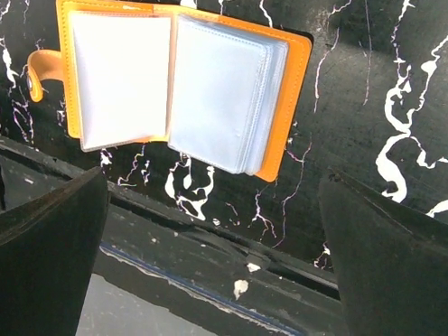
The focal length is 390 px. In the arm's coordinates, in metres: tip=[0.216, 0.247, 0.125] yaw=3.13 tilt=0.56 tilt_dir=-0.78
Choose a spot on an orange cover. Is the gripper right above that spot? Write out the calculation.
Orange cover: at (50, 64)
Spot straight below the gripper: (282, 80)
Gap right in the picture ~ -0.145 m
Gap up in the picture ~ 0.000 m
Picture right, in the arm's axes = (cos(yaw), sin(yaw)) = (cos(3.13), sin(3.13)) = (-1.000, 0.012)
Picture up, in the arm's axes = (-sin(yaw), cos(yaw)) = (-0.012, -1.000)
Move = gap right * picture right + gap up * picture up = -0.145 * (-1.000, 0.012) + 0.000 * (-0.012, -1.000) = (0.145, -0.002) m
New position = tip + move = (0.216, 0.247) + (0.145, -0.002) = (0.361, 0.245) m
Length of the move = sqrt(0.145**2 + (-0.002)**2) = 0.145 m
Lined up (within 0.02 m)? 0.145 >= 0.02, so no
